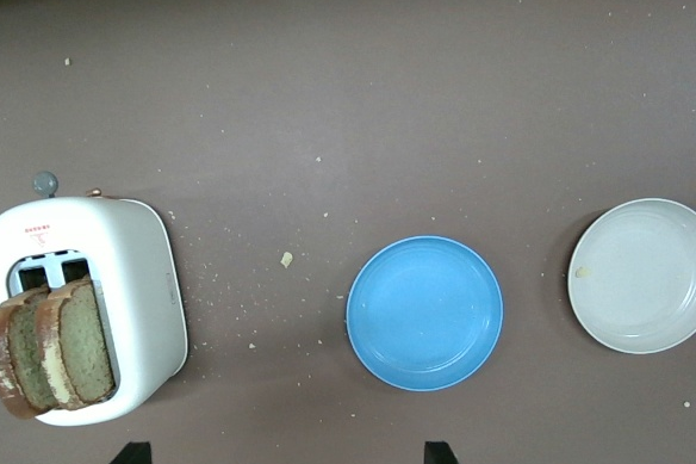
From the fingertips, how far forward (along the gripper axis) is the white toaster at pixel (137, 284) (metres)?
0.300 metres or so.
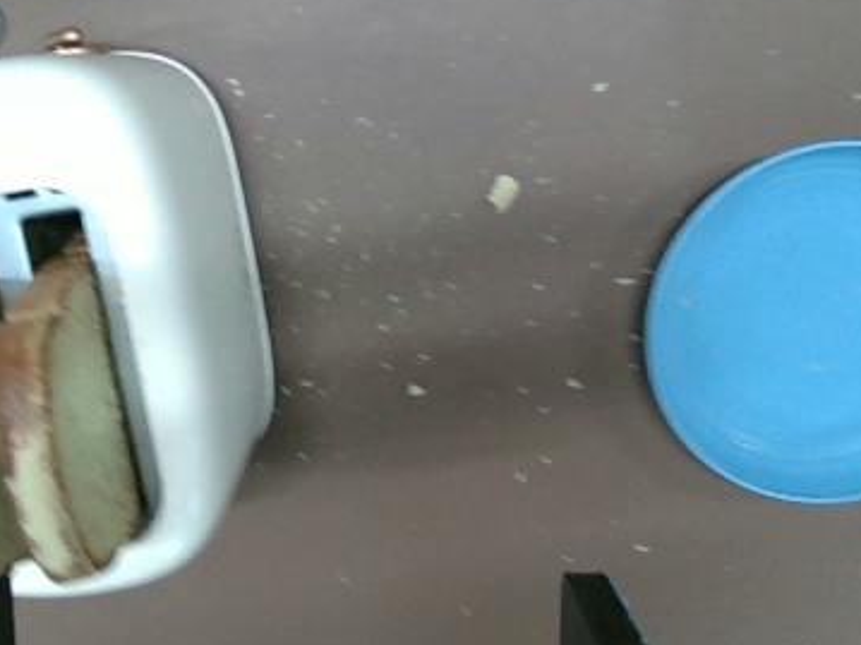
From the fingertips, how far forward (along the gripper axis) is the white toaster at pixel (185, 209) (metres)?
0.225 metres or so.
